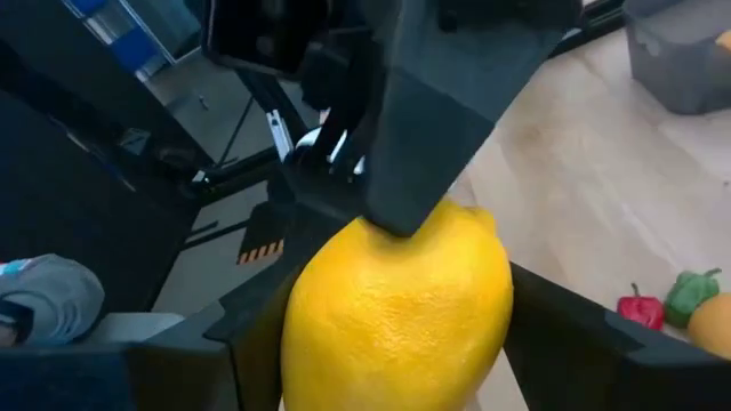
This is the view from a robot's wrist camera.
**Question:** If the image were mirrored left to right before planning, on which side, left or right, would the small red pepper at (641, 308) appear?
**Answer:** Left.

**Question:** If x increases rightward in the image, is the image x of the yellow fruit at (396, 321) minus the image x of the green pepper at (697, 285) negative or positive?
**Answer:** Negative.

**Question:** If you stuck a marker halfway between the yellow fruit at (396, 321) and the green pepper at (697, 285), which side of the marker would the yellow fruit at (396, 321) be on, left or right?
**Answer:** Left.

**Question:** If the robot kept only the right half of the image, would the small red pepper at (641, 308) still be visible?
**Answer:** Yes.

